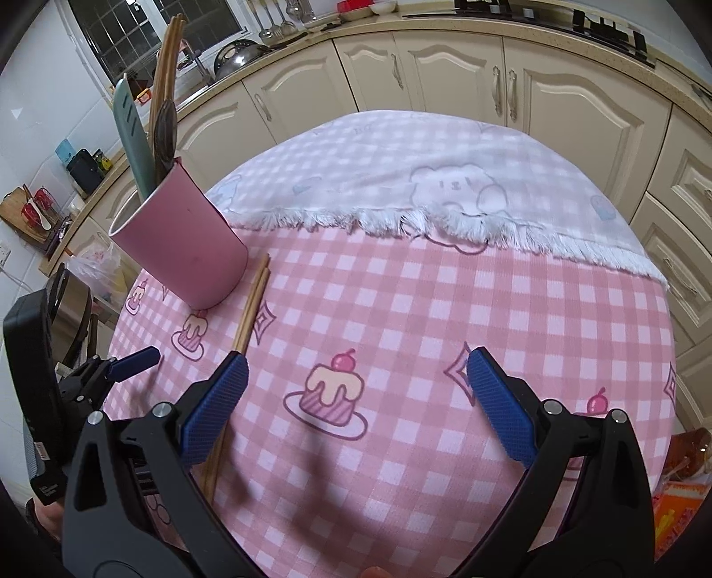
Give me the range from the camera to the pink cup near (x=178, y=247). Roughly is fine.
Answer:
Approximately 17 cm
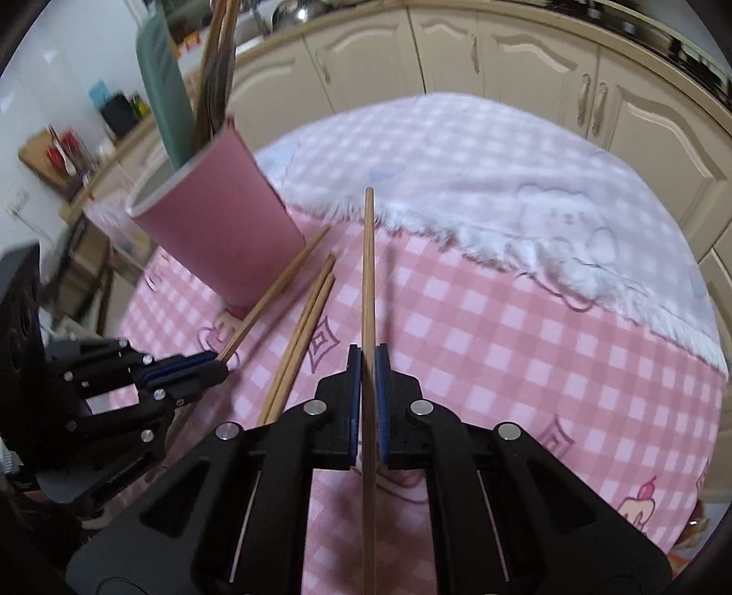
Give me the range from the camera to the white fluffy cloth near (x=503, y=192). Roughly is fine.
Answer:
Approximately 18 cm
